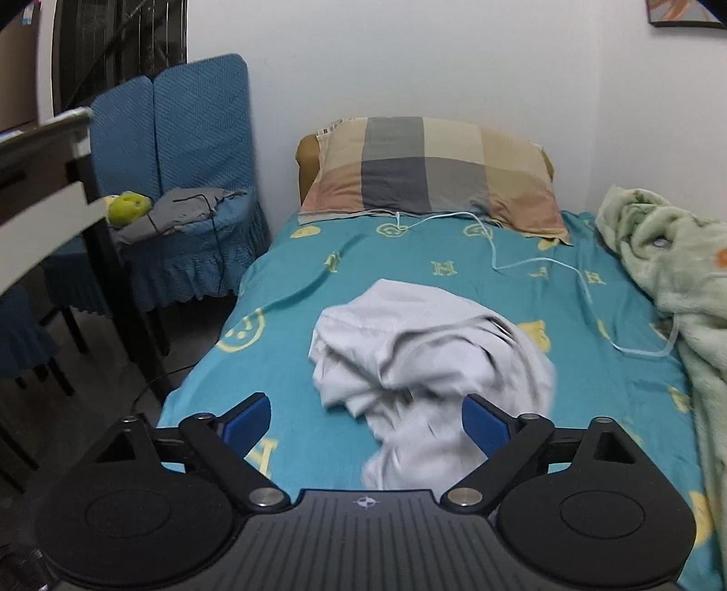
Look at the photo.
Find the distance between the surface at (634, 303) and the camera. 51.6 cm
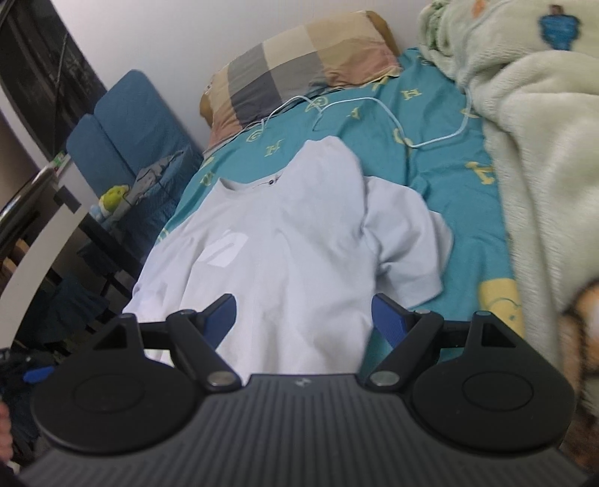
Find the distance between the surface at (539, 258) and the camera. 13.9 cm
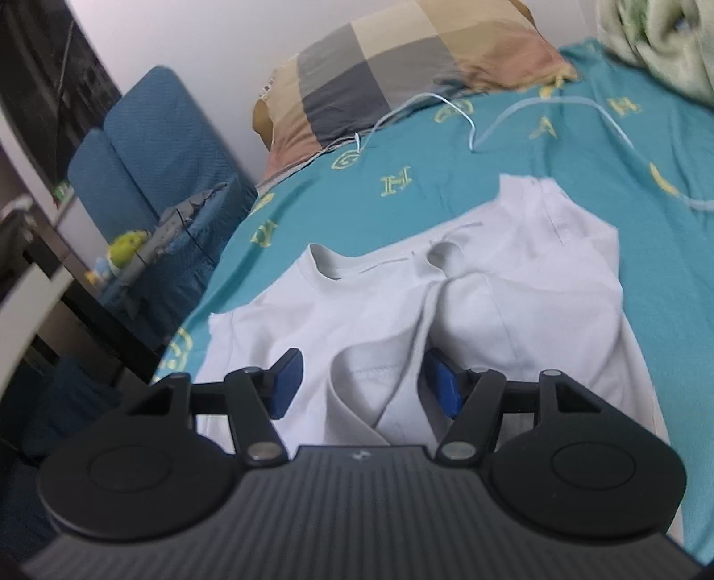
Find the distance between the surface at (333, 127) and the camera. 64.8 cm
